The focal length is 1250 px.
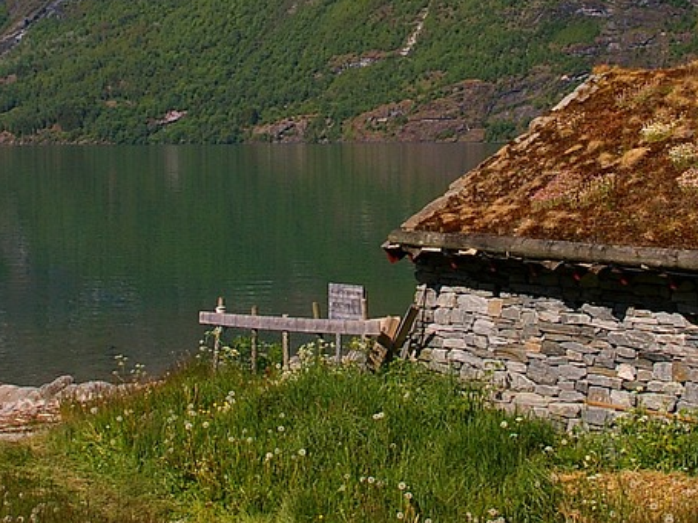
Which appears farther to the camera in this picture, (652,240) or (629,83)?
(629,83)

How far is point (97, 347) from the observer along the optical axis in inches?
1666

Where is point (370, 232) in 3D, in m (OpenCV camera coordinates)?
(1.21, -1.70, 70.20)

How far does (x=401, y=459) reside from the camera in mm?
13093

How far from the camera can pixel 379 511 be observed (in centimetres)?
1178

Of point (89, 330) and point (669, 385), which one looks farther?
point (89, 330)

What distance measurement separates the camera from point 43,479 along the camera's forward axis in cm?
1435

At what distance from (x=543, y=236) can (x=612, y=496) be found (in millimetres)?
3742

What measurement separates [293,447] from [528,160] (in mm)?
6147

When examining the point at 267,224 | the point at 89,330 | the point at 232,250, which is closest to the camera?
the point at 89,330

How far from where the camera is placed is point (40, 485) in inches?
550

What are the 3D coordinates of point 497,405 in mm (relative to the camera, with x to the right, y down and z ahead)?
(1843, 1752, 15766)

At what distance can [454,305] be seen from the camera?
16464 millimetres

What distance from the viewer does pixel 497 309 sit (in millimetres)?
15950

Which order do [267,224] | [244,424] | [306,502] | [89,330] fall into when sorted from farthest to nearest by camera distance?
[267,224] > [89,330] > [244,424] > [306,502]

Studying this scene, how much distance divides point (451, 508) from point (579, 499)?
1.28 meters

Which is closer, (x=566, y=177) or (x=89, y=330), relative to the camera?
(x=566, y=177)

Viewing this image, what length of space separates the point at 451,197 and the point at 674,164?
123 inches

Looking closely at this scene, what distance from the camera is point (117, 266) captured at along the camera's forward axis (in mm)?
61239

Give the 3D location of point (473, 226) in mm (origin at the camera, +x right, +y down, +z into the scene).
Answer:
(1602, -467, 16129)

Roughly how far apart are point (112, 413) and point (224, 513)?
419 centimetres

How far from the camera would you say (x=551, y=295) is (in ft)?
50.5

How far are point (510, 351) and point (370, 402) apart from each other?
7.14 ft
